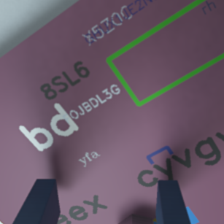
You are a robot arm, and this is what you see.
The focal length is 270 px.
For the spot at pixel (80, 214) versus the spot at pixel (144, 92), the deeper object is the spot at pixel (80, 214).
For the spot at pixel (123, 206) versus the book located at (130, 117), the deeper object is the spot at pixel (123, 206).
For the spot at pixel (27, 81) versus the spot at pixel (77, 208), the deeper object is the spot at pixel (77, 208).
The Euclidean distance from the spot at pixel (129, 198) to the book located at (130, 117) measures 5 cm.
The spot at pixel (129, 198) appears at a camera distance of 14 cm.
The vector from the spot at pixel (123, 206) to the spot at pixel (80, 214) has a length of 2 cm.
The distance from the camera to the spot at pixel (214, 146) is 12 cm.
